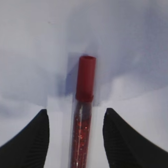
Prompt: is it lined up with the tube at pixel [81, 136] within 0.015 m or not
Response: no

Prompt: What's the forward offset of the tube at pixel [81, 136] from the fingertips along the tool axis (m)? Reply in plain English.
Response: Something like 0.008 m.

